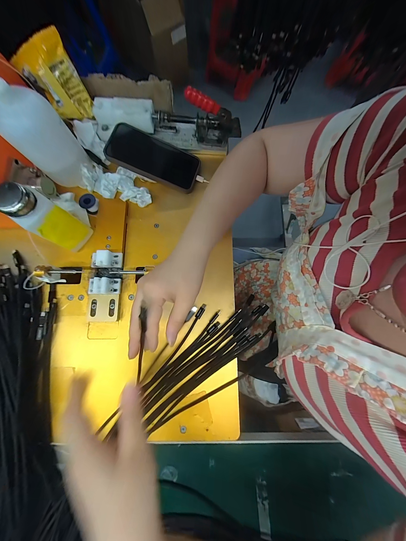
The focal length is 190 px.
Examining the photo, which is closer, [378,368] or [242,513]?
[378,368]

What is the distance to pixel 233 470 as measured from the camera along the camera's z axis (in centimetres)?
27.9

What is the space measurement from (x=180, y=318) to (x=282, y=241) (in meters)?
1.061

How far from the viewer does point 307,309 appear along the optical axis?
0.231 meters

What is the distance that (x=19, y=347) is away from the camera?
11.34 inches

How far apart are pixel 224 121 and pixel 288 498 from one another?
0.612 m

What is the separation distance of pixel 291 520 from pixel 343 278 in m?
0.350

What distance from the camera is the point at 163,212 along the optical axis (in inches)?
14.10

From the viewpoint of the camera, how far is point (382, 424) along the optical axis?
0.155 meters

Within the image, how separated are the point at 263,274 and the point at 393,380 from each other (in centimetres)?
28.9

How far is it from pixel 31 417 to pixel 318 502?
42.4cm

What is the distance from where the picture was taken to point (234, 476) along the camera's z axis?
0.277 metres

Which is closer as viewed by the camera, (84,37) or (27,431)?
(27,431)

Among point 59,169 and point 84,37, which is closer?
point 59,169

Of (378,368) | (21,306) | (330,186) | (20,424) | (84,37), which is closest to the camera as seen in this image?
(378,368)

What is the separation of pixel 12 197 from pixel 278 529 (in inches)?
22.08

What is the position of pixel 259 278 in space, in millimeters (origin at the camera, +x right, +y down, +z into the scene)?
(129, 18, 433)

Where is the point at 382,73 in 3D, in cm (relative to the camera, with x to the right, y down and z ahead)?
(43.4, -47.9, 46.2)

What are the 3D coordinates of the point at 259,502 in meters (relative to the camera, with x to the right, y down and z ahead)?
(0.080, 0.329, 0.270)

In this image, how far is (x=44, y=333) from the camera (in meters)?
0.312

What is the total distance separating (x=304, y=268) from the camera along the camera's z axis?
0.241m

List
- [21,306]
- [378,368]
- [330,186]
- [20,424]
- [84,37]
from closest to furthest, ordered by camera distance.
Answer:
[378,368]
[330,186]
[20,424]
[21,306]
[84,37]

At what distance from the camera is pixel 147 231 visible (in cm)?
35.3
